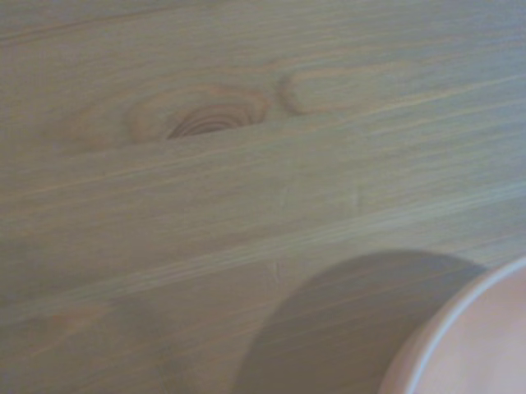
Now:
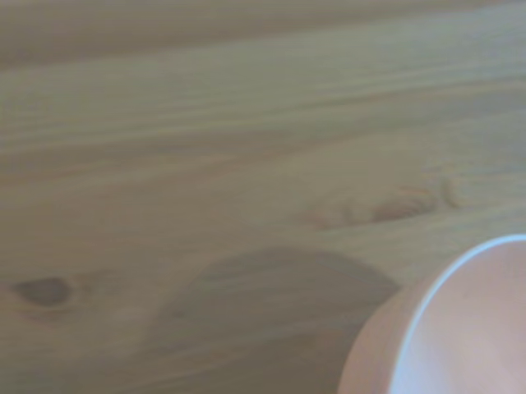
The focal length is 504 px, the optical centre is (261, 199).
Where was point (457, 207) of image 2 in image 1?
[301, 114]
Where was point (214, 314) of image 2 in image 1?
out of view
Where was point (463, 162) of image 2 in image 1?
[310, 48]
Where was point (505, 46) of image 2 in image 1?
out of view
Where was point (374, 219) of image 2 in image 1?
[172, 135]
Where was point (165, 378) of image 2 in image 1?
out of view
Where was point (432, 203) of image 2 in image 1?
[264, 110]
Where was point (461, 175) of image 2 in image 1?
[308, 67]
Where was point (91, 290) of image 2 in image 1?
out of view
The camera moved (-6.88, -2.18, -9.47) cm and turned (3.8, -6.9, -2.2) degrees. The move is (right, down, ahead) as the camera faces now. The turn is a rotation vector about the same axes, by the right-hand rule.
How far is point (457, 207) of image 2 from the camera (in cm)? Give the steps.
Same point in image 1: (301, 114)
Lens distortion: small
With the camera's turn undone = (301, 114) rotated by (-3.8, 6.9, 2.2) degrees = (365, 150)
Parallax in x = 365 - 457 = -92 px
Pixels from centre = 365 - 261 = 104 px
Depth = (focal length · move right - pixels from centre · move ahead) / parallax = (504 · (-6.88) - 104 · (-9.47)) / (-92) = (-3467.52 - (-984.88)) / (-92) = -2482.64 / (-92) = 27.0 cm
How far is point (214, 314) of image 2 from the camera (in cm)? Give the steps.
Same point in image 1: out of view, so can't triangulate
Depth by eye ≈ 25.2 cm
